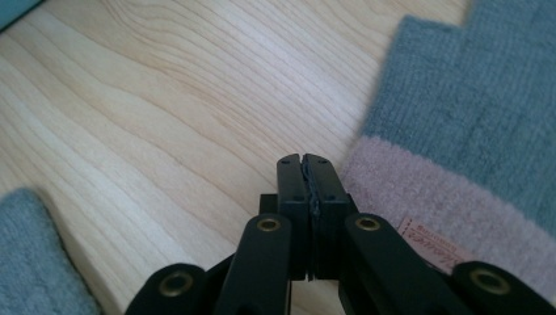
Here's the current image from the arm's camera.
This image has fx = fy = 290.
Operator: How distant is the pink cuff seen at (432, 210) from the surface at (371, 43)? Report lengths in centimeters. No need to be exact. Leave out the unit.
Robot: 8
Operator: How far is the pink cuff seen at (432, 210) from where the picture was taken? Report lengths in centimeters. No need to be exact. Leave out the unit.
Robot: 12
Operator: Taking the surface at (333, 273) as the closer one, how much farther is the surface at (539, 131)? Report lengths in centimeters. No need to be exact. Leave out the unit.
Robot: 4
